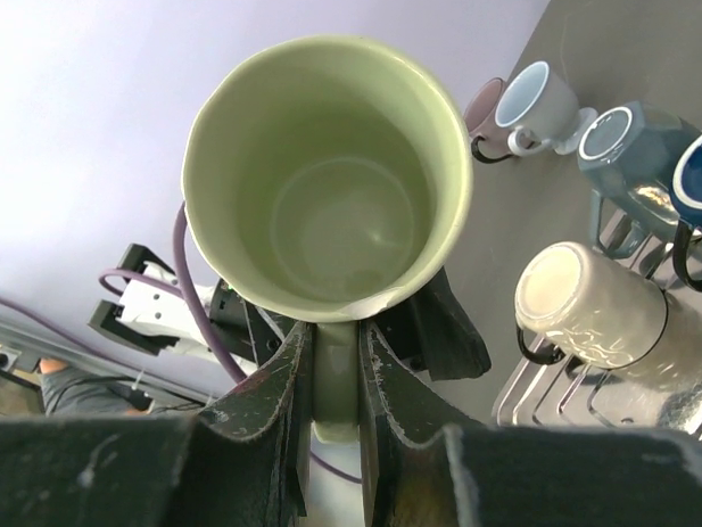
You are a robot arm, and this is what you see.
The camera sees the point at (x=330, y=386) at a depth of 0.134 m.
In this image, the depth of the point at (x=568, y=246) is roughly 0.374 m.
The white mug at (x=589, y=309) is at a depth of 0.341 m.
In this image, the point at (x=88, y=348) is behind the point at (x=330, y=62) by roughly 0.688 m.
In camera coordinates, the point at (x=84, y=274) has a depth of 0.795 m.
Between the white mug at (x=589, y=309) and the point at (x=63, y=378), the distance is 0.877 m.
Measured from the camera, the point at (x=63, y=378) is 0.813 m away.
